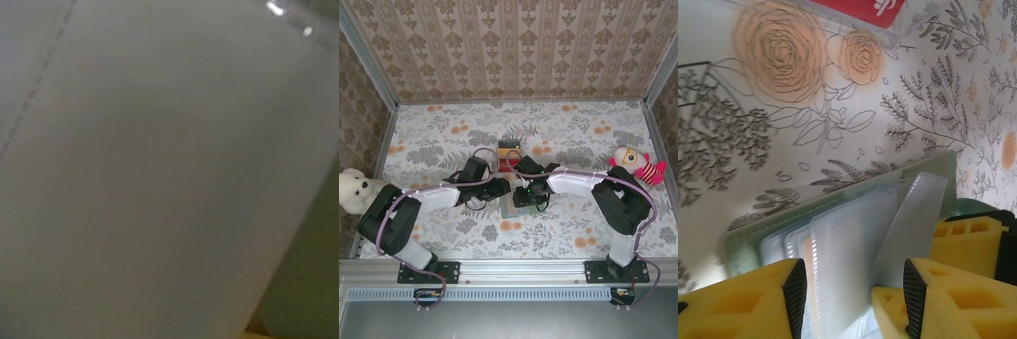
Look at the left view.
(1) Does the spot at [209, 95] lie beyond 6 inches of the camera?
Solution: No
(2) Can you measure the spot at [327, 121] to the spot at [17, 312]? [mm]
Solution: 46 millimetres
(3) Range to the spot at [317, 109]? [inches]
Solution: 2.8 inches
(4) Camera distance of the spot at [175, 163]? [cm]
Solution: 7.6 centimetres
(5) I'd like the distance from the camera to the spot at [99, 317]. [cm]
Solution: 8.4 centimetres
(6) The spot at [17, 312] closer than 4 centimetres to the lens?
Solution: No
